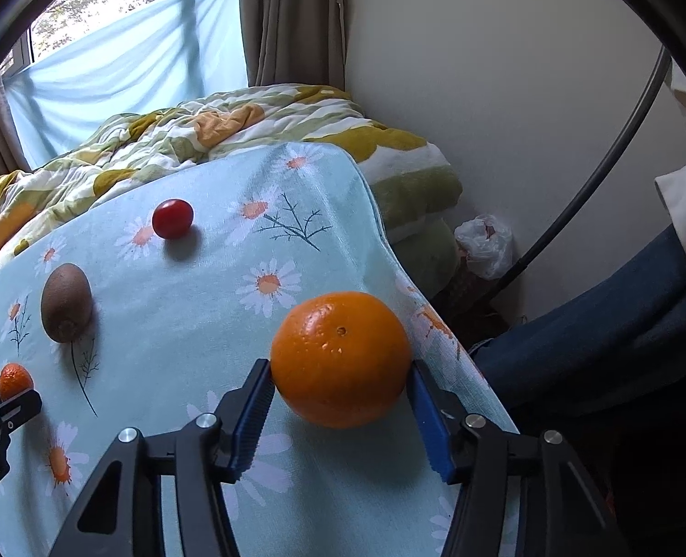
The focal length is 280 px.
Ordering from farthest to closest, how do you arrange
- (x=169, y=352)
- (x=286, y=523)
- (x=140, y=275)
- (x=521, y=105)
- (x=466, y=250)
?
(x=466, y=250) > (x=521, y=105) > (x=140, y=275) > (x=169, y=352) > (x=286, y=523)

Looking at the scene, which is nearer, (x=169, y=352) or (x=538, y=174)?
(x=169, y=352)

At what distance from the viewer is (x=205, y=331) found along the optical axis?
0.147 meters

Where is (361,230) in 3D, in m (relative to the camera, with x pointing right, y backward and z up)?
(0.011, -0.168, 0.029)

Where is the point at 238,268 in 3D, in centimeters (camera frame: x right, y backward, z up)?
(-6.8, -17.5, 0.7)

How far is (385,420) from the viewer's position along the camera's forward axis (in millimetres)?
124

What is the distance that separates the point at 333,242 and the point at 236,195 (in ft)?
0.326

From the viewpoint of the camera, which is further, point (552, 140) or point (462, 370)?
point (552, 140)

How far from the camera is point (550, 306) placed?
502 mm

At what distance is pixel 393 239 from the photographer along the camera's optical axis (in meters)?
0.451

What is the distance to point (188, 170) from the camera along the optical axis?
24.5cm

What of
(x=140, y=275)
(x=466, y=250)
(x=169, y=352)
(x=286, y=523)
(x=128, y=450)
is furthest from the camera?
(x=466, y=250)

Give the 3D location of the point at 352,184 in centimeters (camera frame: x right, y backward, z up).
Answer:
(0.7, -19.4, 6.8)

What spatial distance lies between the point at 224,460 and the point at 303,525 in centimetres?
7.3

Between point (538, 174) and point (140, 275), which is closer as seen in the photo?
point (140, 275)

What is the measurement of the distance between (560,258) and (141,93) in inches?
67.19

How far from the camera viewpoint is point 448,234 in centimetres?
53.9

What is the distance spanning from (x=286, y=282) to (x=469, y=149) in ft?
2.108

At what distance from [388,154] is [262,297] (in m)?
0.345

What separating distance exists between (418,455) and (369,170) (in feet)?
1.279

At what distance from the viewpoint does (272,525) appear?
89mm

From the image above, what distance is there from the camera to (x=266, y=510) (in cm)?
9.3

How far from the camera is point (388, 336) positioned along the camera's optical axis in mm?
101
